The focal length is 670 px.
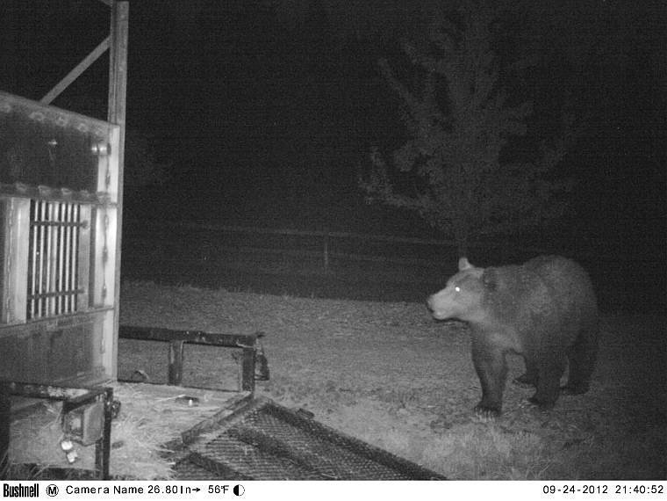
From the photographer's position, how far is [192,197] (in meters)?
45.1

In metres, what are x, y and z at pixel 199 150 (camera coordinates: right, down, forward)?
(-9.24, -6.88, 46.06)

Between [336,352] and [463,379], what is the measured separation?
83.5 inches

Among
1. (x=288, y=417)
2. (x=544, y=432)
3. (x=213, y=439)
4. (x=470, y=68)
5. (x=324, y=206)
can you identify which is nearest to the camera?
(x=213, y=439)

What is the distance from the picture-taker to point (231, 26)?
51.2 metres

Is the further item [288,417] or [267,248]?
[267,248]

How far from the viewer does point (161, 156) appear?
40.8m

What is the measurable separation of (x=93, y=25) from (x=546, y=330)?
30283 millimetres

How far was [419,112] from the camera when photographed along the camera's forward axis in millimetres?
11984

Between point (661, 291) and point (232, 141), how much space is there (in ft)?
104

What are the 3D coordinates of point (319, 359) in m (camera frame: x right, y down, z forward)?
(-0.20, 1.59, 9.69)

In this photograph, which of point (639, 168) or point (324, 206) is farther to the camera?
point (324, 206)

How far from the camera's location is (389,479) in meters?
4.93

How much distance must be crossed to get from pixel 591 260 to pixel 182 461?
83.7ft

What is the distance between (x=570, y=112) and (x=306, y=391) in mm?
7915

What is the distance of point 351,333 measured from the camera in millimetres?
11758

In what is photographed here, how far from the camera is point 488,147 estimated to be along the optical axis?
1171 centimetres

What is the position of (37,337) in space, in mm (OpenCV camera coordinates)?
(-2306, 673, 5195)

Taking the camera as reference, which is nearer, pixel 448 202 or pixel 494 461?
pixel 494 461

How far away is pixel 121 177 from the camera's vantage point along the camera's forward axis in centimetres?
602

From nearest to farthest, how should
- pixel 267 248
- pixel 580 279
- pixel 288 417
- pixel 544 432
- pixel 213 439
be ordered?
pixel 213 439
pixel 288 417
pixel 544 432
pixel 580 279
pixel 267 248

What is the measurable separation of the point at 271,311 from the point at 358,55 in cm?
3931

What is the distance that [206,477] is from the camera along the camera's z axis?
465 centimetres
